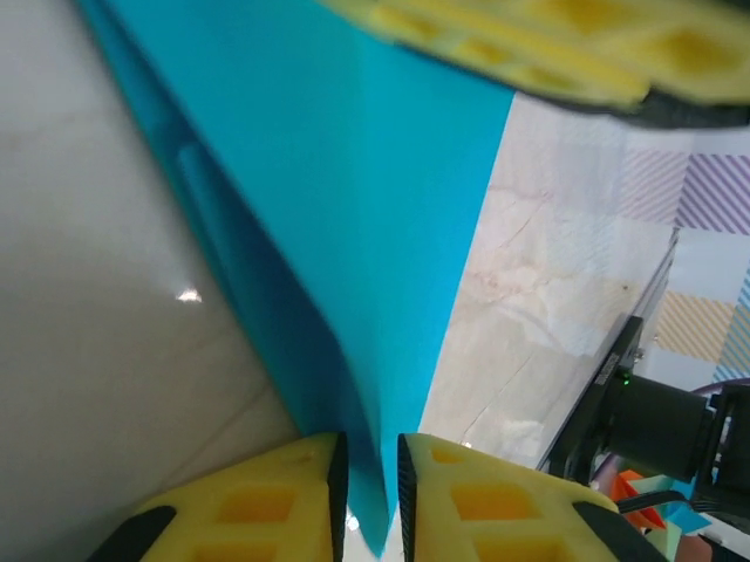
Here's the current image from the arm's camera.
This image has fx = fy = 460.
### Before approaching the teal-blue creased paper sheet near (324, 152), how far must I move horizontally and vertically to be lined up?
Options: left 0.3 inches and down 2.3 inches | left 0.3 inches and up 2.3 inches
left 0.3 inches and up 2.3 inches

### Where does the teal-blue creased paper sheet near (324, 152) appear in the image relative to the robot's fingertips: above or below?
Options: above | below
above

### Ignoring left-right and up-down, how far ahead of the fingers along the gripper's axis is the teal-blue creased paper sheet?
0.4 inches

